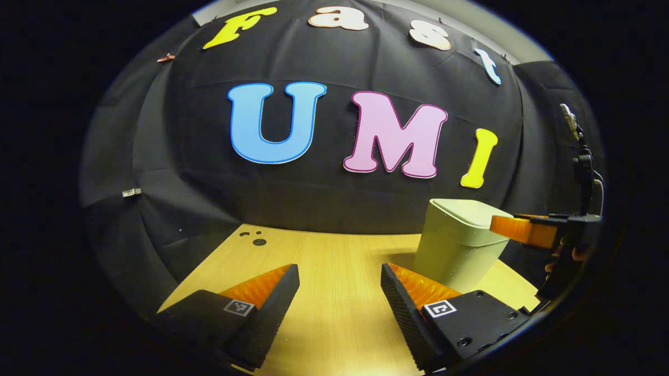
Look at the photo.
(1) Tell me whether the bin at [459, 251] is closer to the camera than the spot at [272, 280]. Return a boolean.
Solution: false
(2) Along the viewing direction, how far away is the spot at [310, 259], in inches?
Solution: ~21.2 in
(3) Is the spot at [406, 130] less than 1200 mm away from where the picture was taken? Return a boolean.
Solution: true
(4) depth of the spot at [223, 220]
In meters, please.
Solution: ~0.651 m
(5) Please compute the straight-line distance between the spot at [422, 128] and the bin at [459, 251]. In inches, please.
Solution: ~18.5 in
